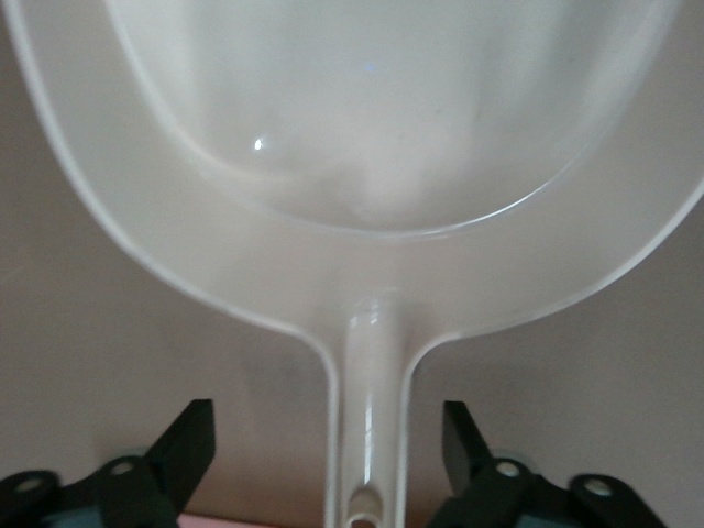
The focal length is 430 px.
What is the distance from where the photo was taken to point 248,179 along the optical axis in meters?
0.169

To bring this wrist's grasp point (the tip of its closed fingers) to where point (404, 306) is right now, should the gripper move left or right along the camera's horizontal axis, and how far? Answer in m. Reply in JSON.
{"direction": "right", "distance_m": 0.027}

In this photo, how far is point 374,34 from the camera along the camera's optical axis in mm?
155

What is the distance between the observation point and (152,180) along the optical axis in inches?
5.68

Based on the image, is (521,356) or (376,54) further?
(521,356)

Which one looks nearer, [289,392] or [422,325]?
[422,325]

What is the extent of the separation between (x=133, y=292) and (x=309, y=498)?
0.178 meters

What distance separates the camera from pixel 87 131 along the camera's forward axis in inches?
5.03

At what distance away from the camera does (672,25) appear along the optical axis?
0.145 m

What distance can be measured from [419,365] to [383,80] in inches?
5.60

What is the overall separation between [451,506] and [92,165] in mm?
132

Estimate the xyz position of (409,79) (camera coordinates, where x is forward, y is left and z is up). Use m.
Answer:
(0.161, -0.021, 0.072)

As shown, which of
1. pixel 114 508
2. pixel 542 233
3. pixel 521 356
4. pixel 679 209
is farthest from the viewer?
pixel 521 356

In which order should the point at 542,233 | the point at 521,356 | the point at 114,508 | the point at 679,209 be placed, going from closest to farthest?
1. the point at 114,508
2. the point at 679,209
3. the point at 542,233
4. the point at 521,356

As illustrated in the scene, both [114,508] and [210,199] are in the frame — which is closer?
[114,508]

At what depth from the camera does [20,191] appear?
19.5 centimetres

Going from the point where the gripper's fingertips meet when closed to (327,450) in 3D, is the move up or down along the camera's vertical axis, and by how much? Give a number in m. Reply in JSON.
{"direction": "down", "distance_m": 0.050}

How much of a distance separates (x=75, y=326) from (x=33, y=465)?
0.431 feet

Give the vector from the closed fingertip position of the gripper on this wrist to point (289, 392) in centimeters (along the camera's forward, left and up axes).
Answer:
(7.7, 2.7, -0.8)

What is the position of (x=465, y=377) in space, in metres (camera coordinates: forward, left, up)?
(0.231, -0.060, -0.059)

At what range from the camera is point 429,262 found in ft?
0.530

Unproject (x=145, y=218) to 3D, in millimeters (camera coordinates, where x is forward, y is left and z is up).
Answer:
(137, 67, 16)

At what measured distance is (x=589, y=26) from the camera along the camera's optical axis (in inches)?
5.95

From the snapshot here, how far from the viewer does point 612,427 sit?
241 mm

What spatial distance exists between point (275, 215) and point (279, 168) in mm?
18

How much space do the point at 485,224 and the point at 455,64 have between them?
6.2 cm

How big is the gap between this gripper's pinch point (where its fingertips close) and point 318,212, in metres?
0.086
